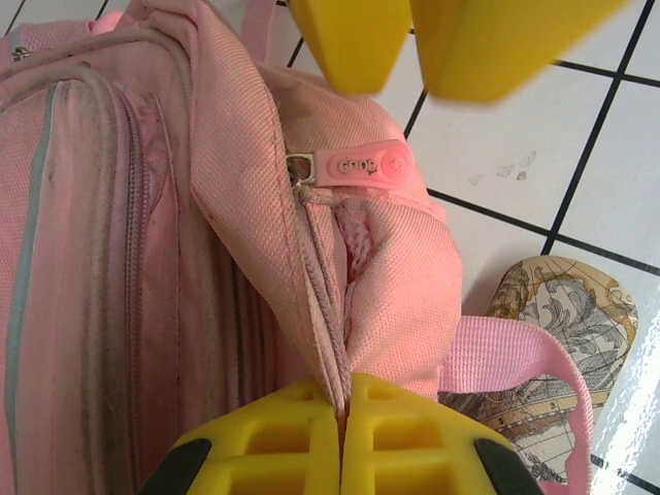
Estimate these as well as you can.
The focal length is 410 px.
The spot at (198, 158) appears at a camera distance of 9.5 cm.
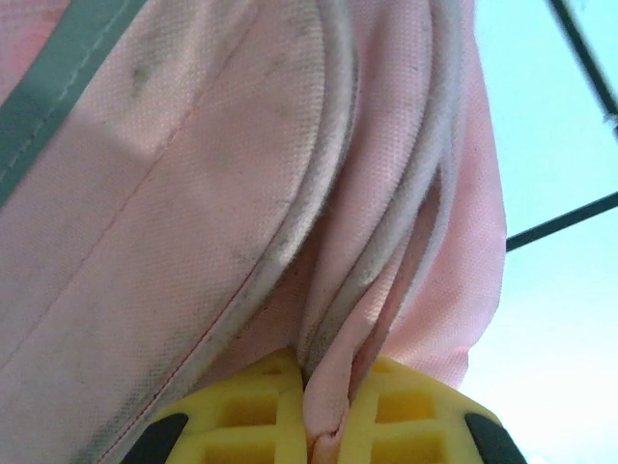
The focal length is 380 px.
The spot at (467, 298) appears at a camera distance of 9.6 cm.
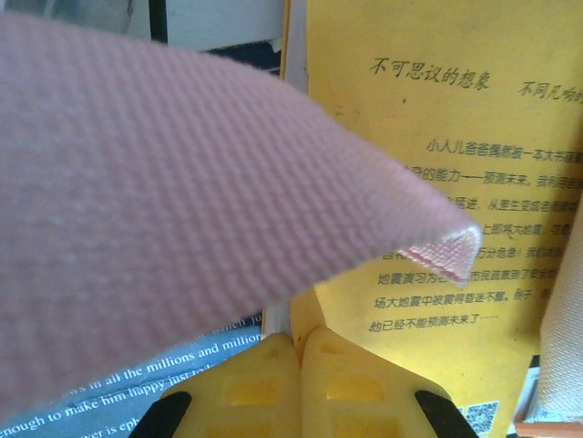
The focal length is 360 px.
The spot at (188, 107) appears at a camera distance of 6.3 cm.
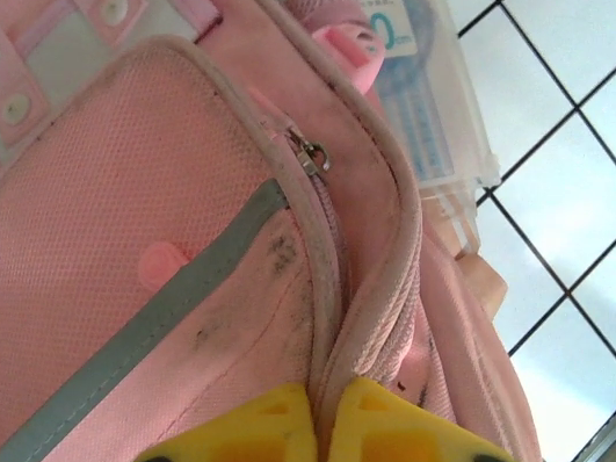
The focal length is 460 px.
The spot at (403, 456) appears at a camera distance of 7.1 cm.
